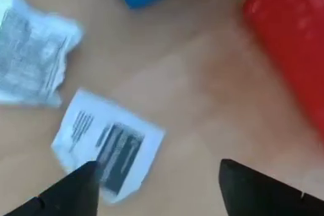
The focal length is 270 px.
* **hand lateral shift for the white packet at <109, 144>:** 2.3 centimetres left.
